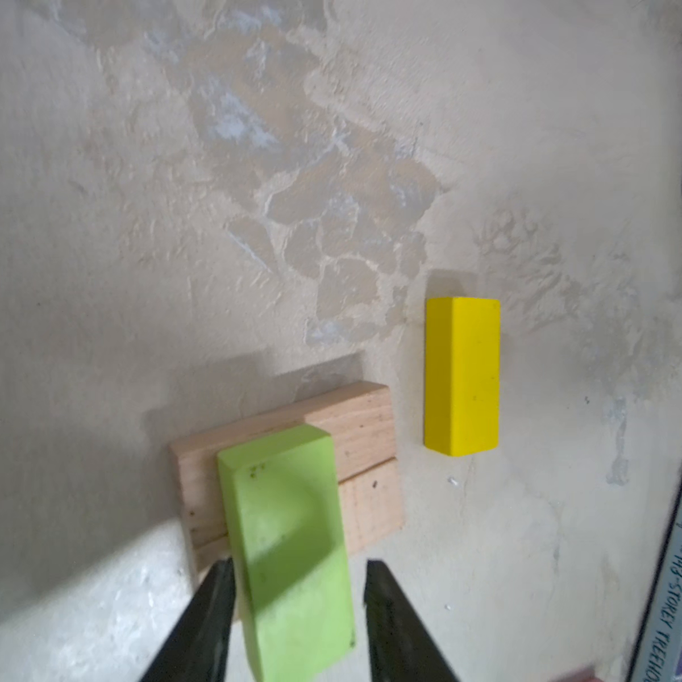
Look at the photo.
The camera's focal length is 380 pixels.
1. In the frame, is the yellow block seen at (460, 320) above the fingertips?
yep
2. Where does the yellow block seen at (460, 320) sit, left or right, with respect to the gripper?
right
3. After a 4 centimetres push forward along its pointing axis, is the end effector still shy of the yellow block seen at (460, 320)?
yep
